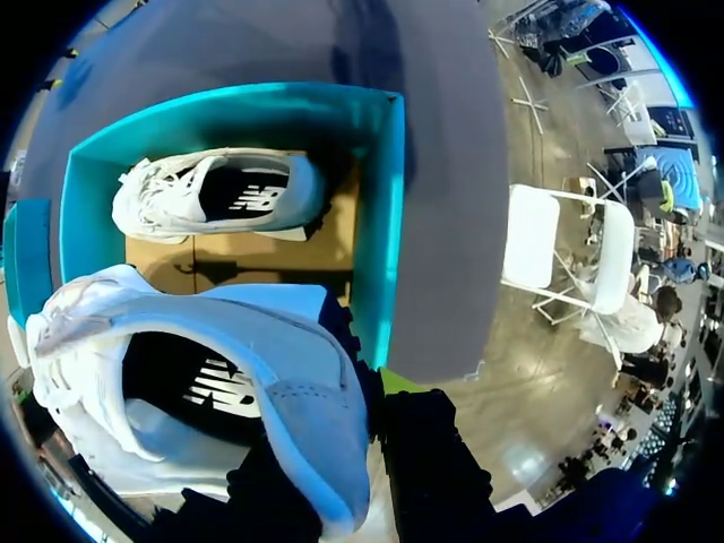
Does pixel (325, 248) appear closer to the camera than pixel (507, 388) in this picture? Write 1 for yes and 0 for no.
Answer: 1
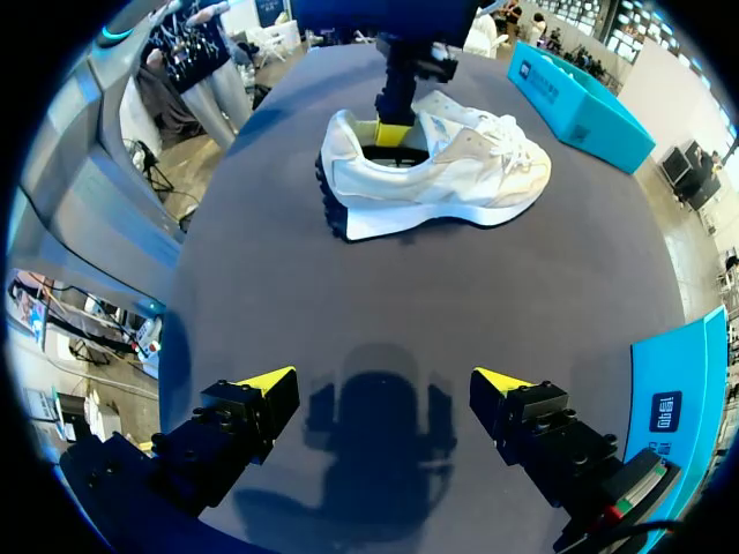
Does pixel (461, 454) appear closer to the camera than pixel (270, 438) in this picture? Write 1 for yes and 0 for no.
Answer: 0
